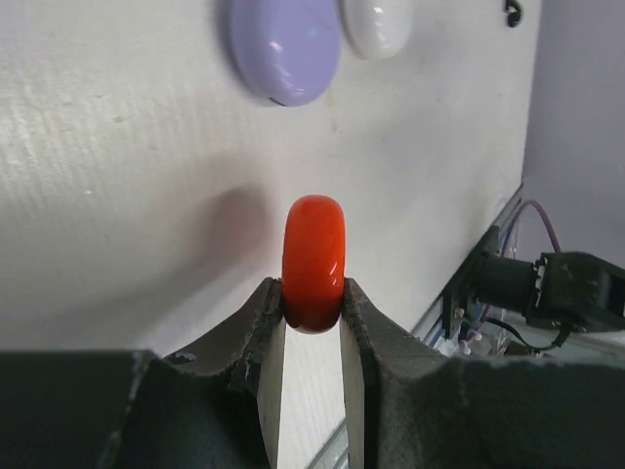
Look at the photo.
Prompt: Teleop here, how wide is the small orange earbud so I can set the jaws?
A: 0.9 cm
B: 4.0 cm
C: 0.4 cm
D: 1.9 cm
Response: D

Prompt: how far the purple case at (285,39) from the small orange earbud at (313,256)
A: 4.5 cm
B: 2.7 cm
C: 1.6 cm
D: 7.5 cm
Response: D

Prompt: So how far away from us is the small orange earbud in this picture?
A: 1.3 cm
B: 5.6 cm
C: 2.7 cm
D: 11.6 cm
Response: D

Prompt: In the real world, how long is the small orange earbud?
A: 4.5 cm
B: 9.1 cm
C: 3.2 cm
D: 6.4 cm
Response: A

